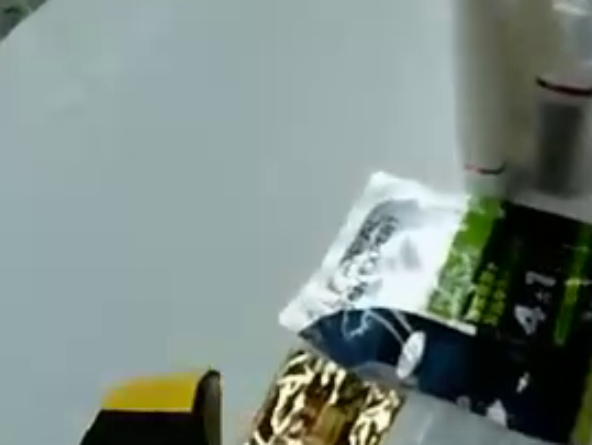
Work out whether the table at (150, 95) or the green sachet at (487, 296) is the more distant one.
Options: the green sachet | the table
the table
Work out whether pixel (546, 34) or the gold sachet at (326, 421) is the more distant one.
Options: pixel (546, 34) | the gold sachet at (326, 421)
the gold sachet at (326, 421)
Work out whether pixel (47, 437) or pixel (3, 201) is the more distant one.
Options: pixel (47, 437) | pixel (3, 201)
pixel (3, 201)
